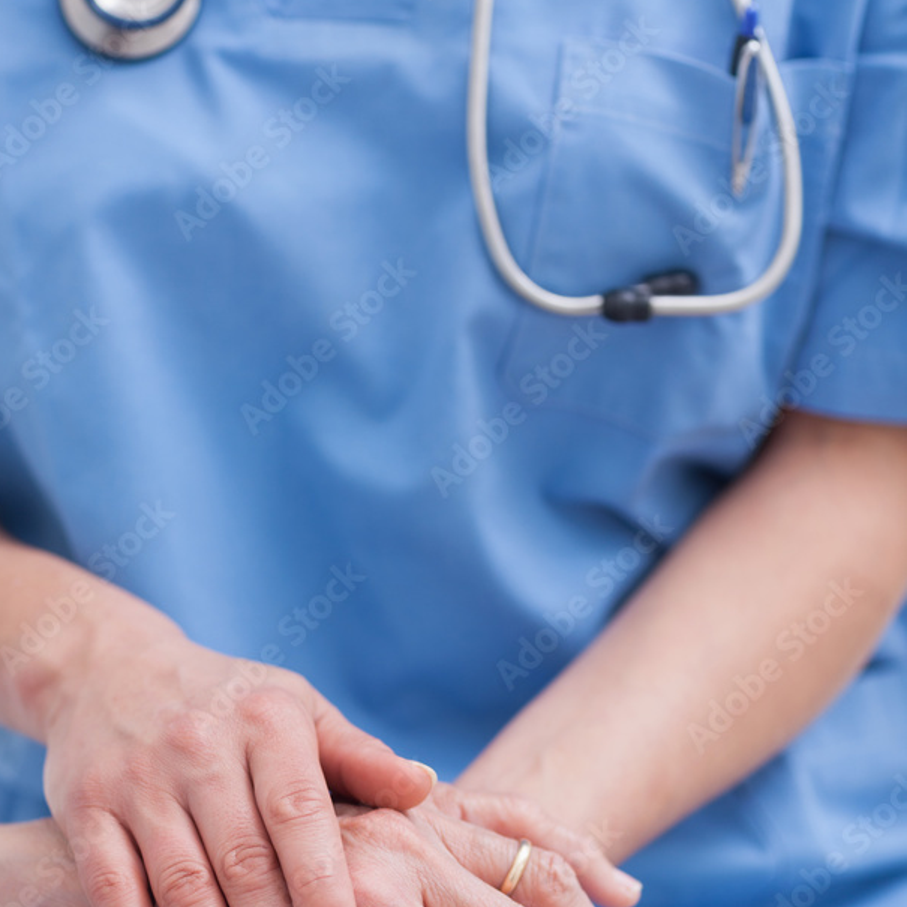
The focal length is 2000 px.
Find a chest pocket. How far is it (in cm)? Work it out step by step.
Location: (652, 221)
Opposite edges: (625, 425), (685, 59)
Apparent size = √((685 - 625)² + (425 - 59)²) = 371 px
Real size ≈ 12.5 cm
Distance from the camera = focal length × real size / apparent size = 2000 × 12.5 / 371 = 67.4 cm
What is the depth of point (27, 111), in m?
0.650
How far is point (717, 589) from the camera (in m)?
0.708
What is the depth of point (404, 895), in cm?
59.7
